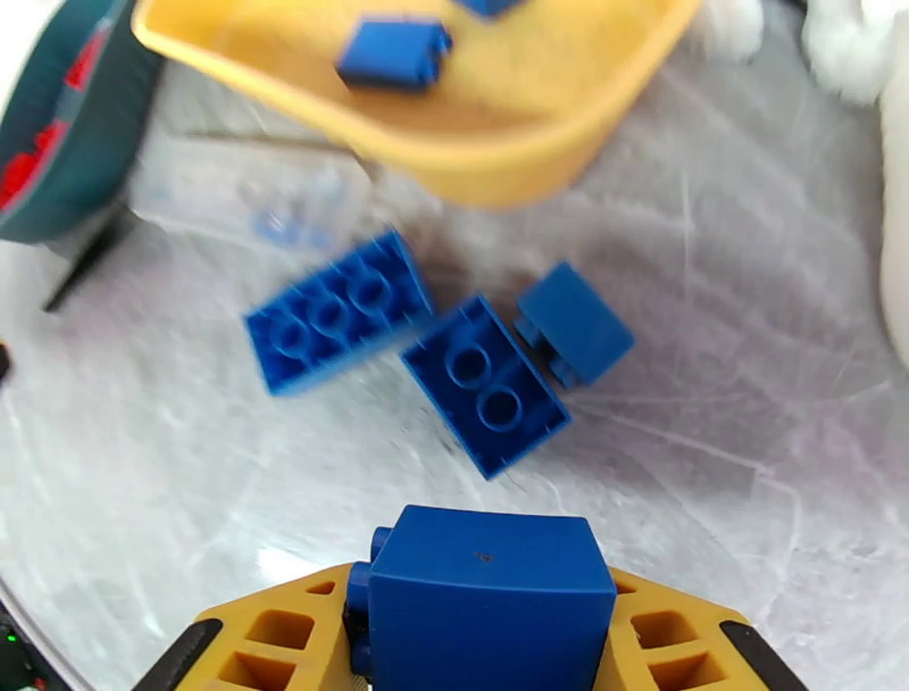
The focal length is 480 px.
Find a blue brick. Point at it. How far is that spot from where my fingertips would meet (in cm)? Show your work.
Where the fingertips would meet: pixel (477, 587), depth ≈ 9.0 cm
Blue brick: pixel (497, 404), depth ≈ 14.5 cm
Ahead = object depth - fingertip depth = 14.5 - 9.0 = 5.5 cm
Right of the fingertips ≈ 0.7 cm
Down from the fingertips ≈ -3.2 cm
Straight-line distance = √(ahead² + right² + down²) = √(5.5² + 0.7² + (-3.2)²) = 6.4 cm
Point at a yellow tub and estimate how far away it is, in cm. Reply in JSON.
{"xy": [538, 84], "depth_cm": 16.9}
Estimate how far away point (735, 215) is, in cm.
15.6
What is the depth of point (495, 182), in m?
0.13
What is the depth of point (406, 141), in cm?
10.8
